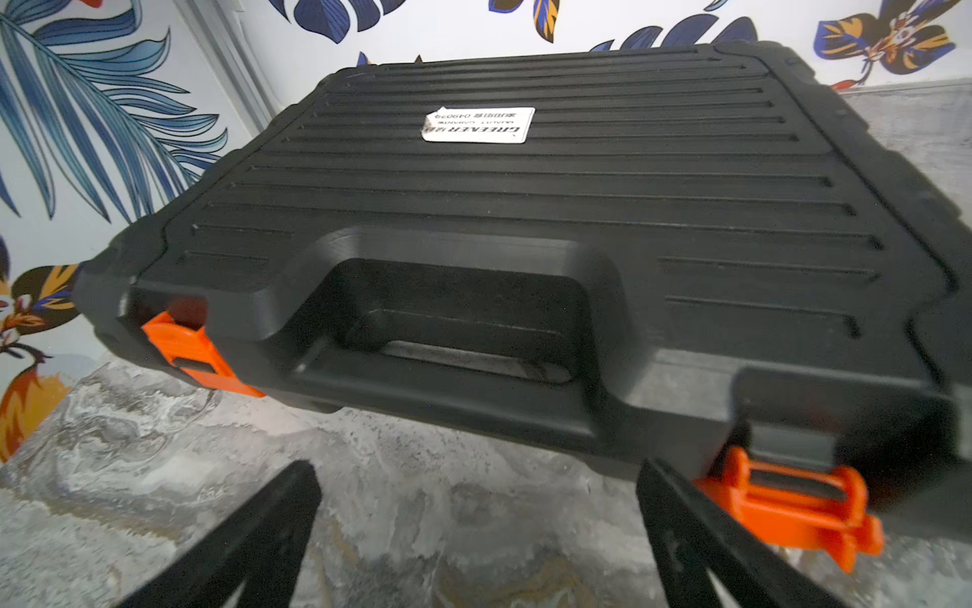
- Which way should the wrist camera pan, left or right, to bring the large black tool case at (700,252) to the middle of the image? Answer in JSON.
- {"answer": "right"}
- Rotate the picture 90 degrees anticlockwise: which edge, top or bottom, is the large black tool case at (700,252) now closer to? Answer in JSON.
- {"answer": "top"}
